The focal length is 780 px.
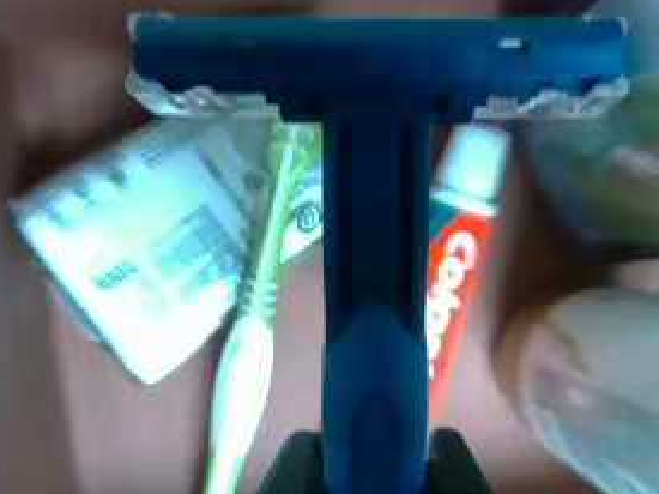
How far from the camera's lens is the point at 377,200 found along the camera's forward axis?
77 millimetres

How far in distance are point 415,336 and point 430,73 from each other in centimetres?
2.6

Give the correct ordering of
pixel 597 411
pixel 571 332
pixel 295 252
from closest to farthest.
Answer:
pixel 597 411
pixel 571 332
pixel 295 252

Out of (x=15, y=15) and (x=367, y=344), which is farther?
(x=15, y=15)

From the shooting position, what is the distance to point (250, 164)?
195 mm

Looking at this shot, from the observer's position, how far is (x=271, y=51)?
0.244 ft

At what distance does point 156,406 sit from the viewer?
226mm

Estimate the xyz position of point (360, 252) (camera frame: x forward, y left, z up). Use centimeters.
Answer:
(7.7, -0.3, 0.0)

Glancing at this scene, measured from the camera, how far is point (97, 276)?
0.19m

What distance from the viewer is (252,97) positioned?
3.10 inches

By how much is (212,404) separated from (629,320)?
119 millimetres

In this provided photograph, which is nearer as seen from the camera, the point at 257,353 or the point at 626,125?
the point at 626,125

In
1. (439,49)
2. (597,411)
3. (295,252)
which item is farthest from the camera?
(295,252)

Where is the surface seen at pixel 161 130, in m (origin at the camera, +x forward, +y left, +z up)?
(0.191, 0.041, 0.029)

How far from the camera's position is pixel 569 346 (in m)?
0.18

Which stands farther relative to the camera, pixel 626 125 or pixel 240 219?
pixel 240 219

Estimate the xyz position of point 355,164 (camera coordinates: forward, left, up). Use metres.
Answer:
(0.076, -0.003, 0.008)

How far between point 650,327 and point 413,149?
0.324 feet

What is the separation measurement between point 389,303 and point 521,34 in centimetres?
2.9

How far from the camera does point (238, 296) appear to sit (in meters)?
0.20

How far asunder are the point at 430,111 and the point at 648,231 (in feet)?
0.39

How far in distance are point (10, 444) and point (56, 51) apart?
0.340ft

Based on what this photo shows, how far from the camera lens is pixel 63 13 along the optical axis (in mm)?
176
